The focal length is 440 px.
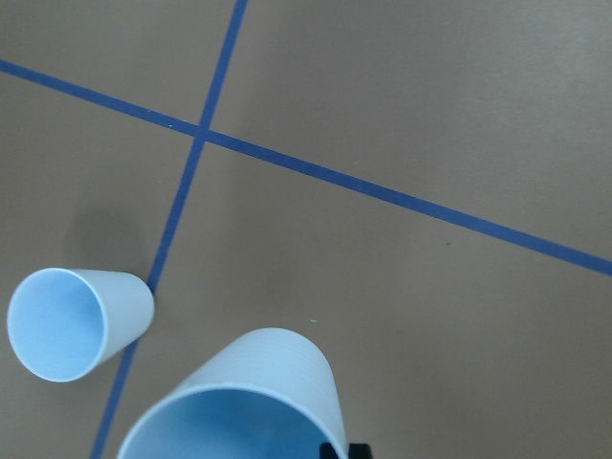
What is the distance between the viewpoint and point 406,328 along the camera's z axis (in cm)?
34.1

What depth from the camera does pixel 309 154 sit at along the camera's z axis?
13.95 inches

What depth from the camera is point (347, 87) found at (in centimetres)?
34.9

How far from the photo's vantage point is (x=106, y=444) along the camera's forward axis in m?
0.384

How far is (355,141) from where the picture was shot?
13.70 inches

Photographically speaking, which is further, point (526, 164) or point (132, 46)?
point (132, 46)

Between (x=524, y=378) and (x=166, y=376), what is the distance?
0.284m

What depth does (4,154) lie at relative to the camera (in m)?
0.403

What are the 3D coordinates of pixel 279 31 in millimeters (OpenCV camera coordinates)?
(-22, -160, 359)

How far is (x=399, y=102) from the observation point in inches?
13.48

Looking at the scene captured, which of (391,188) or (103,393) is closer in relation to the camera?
(391,188)

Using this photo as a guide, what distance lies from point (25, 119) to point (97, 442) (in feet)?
0.972

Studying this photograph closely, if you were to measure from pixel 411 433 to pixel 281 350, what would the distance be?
0.705 ft

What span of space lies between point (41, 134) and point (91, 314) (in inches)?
6.67

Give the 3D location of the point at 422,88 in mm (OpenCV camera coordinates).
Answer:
(89, -107, 339)

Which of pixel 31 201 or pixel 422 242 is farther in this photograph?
pixel 31 201

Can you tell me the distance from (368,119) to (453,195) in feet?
0.290

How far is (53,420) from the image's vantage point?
393 mm

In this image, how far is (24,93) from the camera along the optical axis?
1.310 feet

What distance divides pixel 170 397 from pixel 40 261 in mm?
313

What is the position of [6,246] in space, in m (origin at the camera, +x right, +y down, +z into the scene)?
(-0.274, 0.017, 0.402)
